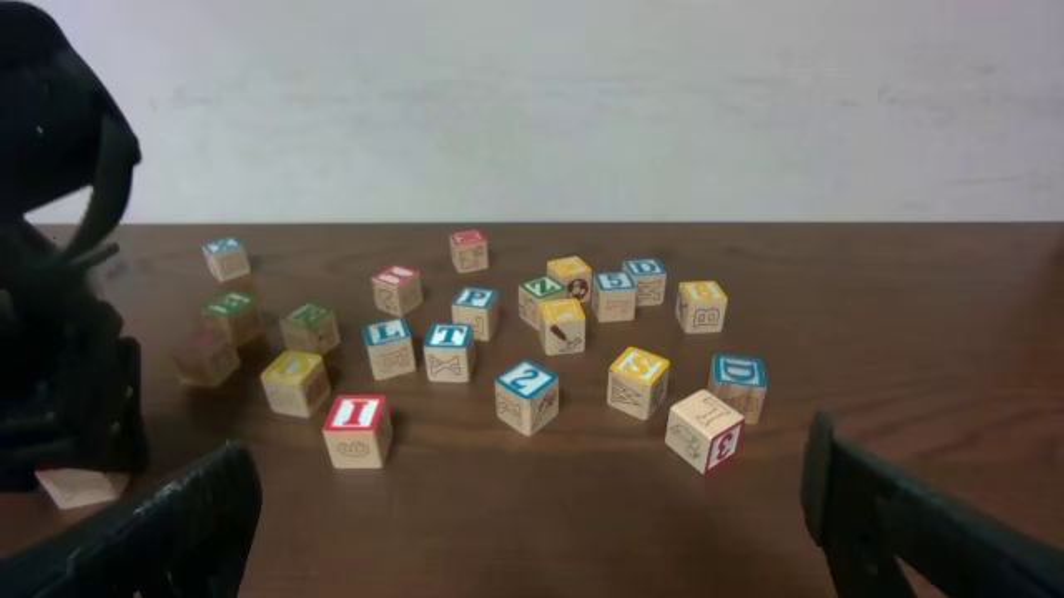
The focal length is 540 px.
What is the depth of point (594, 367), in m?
0.395
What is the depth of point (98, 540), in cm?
6.3
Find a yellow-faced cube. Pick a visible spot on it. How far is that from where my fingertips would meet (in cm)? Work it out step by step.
Where the fingertips would meet: at (525, 493), depth: about 9.5 cm
Yellow-faced cube: at (637, 387), depth: about 33.8 cm
Forward = object depth - fingertip depth = 33.8 - 9.5 = 24.3 cm
Right of the fingertips: about 7.0 cm
Down from the fingertips: about 2.3 cm
Straight-line distance = sqrt(forward^2 + right^2 + down^2) = sqrt(24.3^2 + 7.0^2 + 2.3^2) = 25.4 cm
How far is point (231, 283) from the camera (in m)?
0.513
